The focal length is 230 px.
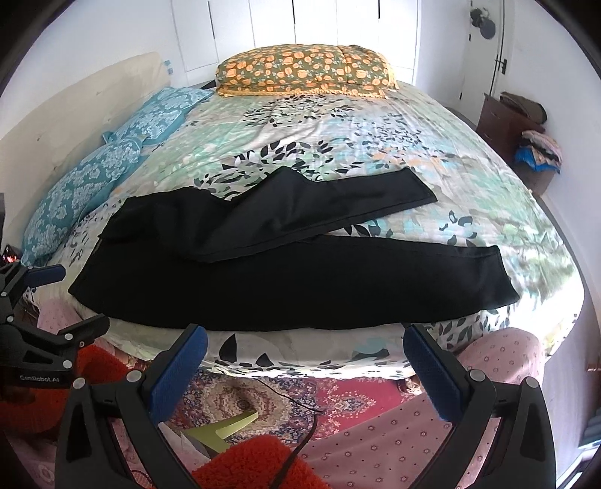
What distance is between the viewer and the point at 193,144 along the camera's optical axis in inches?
28.77

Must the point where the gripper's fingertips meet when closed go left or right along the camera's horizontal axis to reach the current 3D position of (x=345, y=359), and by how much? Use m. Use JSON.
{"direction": "right", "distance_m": 0.055}

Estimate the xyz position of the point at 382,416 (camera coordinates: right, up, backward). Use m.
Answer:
(0.082, -0.165, -0.190)

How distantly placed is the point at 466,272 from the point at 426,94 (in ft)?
4.47

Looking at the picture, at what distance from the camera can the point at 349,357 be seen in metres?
0.29

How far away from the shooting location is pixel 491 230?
0.39 m

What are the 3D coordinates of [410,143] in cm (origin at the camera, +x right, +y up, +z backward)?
(34.1, 36.9, -61.9)

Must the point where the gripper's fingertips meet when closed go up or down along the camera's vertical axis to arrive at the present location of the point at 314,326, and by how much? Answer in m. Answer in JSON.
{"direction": "down", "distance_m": 0.055}

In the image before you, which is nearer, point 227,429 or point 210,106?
point 227,429

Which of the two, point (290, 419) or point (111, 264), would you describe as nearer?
point (111, 264)

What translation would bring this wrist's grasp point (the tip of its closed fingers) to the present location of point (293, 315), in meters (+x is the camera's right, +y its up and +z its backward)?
(-0.015, -0.043, -0.184)

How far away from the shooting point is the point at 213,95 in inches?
46.29

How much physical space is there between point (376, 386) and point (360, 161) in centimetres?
66.2

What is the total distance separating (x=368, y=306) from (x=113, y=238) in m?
0.60

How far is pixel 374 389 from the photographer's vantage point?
0.61 m

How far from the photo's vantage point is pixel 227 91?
41.73 inches

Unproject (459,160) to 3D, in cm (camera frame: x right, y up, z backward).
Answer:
(48.9, 30.8, -55.8)

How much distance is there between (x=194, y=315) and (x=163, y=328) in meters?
0.07

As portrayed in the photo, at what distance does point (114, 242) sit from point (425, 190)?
76.4cm

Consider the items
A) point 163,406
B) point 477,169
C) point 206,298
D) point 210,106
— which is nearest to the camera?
point 163,406

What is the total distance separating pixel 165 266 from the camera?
1.238 feet

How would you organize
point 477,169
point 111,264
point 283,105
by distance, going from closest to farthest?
1. point 111,264
2. point 477,169
3. point 283,105

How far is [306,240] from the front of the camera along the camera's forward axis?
39.4cm

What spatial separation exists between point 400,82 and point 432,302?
170.0 cm

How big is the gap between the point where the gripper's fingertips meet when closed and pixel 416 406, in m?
0.17

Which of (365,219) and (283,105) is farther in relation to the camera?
(283,105)

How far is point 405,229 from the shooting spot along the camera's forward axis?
1.321 ft
